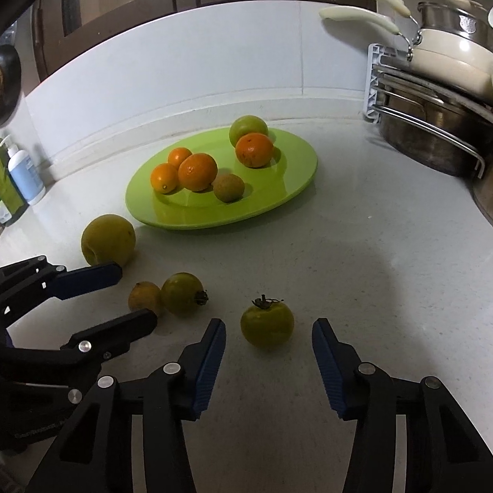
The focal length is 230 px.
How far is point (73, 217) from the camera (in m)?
0.24
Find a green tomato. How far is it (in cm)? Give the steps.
Pixel: (266, 321)
Edges: (252, 345), (283, 302)
Apparent size = √((283 - 252)² + (345 - 302)²) = 53 px
Actual size ≈ 3.0 cm
Depth = focal length · actual size / apparent size = 230 · 3.0 / 53 = 13.0 cm
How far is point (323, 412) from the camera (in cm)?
10.7
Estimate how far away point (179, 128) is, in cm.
36.4
